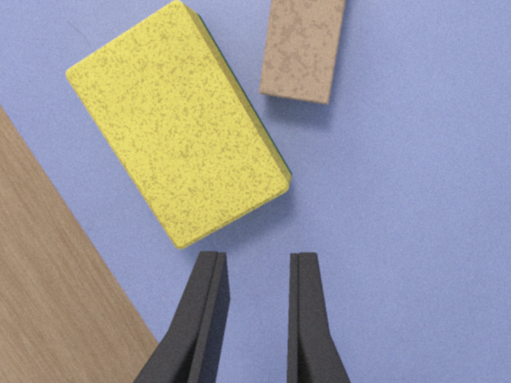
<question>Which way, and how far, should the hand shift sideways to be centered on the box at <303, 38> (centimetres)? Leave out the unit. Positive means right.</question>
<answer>1.3</answer>
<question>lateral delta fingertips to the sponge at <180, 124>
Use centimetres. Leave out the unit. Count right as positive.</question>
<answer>-4.3</answer>
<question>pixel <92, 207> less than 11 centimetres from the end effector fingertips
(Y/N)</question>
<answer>N</answer>
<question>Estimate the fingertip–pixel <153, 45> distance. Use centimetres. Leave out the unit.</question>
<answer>12.2</answer>
